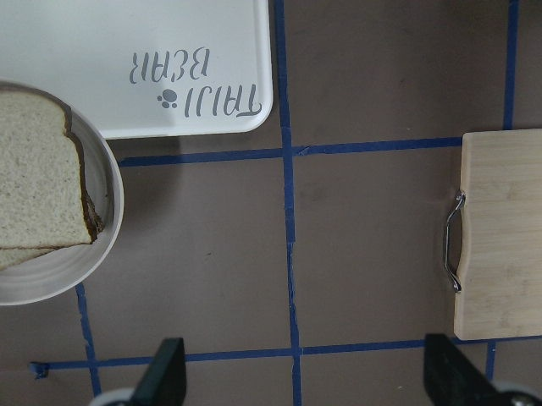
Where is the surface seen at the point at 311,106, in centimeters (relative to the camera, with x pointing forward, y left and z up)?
(41.6, -4.1, 10.2)

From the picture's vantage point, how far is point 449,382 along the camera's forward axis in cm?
12.4

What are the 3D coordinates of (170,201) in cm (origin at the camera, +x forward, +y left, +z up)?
(43.4, 11.2, 0.1)

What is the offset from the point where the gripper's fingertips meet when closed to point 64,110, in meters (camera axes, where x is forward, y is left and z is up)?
(0.143, 0.172, 0.129)

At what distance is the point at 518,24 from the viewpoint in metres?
0.40

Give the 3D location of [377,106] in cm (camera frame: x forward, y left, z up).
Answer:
(41.7, -11.1, 10.2)

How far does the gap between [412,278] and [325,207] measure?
13.4 centimetres

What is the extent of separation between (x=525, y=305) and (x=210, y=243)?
368mm

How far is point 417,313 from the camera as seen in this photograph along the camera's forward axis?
0.47m

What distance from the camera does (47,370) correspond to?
47.3 centimetres

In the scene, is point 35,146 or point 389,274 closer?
point 35,146

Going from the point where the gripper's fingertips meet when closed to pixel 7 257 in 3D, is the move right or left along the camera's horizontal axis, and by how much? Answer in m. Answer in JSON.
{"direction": "left", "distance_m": 0.225}

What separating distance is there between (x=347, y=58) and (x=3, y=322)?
491 millimetres

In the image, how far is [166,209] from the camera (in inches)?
17.15

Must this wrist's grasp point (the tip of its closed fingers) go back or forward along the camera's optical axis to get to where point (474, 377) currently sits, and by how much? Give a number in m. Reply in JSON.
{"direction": "back", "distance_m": 0.047}

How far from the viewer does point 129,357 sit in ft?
1.55

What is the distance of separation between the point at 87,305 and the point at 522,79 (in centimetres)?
54.1

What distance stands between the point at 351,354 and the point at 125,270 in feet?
0.93

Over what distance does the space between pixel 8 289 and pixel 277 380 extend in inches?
12.53

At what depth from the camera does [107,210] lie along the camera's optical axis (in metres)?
0.38

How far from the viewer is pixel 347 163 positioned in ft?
1.41

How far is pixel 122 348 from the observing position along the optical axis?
0.47m

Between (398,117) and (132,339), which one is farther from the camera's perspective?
(132,339)

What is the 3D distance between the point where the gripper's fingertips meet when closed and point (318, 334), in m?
0.33

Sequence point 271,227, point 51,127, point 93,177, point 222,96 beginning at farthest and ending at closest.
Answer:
point 271,227 > point 222,96 > point 93,177 > point 51,127

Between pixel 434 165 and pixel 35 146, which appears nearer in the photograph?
pixel 35 146

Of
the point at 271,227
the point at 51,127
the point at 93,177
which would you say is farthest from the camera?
the point at 271,227
